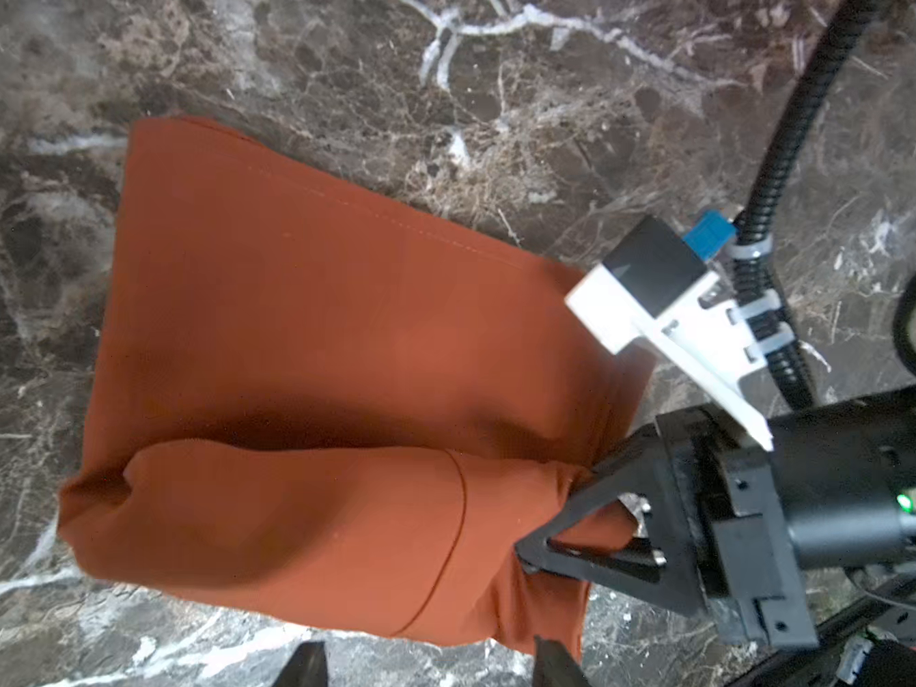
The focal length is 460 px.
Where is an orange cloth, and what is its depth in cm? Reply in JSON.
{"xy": [359, 402], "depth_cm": 20.1}
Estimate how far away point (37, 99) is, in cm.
15.4
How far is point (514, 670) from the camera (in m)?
0.255
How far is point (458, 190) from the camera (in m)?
0.210
